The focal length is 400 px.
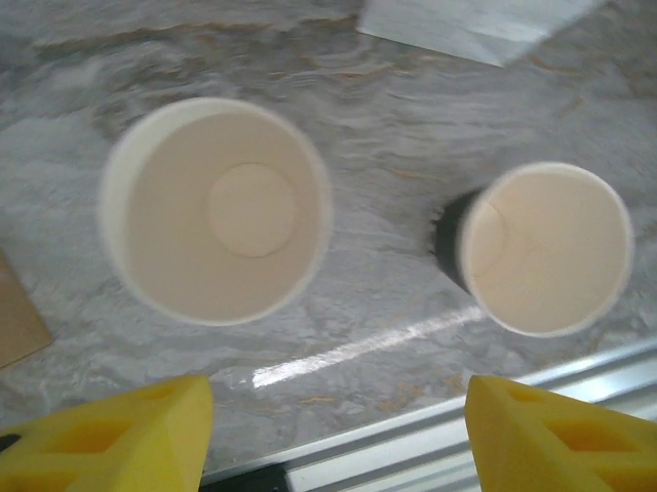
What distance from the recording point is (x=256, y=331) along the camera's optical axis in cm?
30.5

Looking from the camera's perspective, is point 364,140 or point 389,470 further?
point 389,470

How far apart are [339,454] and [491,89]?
12.04 inches

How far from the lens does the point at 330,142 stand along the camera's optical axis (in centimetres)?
29.5

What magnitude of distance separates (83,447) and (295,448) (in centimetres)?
27.6

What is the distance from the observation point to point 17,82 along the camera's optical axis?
0.910 feet

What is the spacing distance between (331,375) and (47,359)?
21.2cm

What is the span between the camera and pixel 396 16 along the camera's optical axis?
25.5 centimetres

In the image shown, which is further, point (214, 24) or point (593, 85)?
point (593, 85)

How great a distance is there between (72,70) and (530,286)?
0.342 metres

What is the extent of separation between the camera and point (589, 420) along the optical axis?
6.9 centimetres

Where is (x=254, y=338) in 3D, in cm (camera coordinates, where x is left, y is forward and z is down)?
(6.0, 30.5, 7.0)

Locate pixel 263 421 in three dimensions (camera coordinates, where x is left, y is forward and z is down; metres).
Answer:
(0.055, 0.312, 0.136)

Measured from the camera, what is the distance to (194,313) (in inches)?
6.37

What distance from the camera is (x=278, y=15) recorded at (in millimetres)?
285

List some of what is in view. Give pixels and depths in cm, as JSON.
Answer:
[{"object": "black wall", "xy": [544, 249], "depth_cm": 26.0}]

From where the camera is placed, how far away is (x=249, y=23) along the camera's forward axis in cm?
28.4
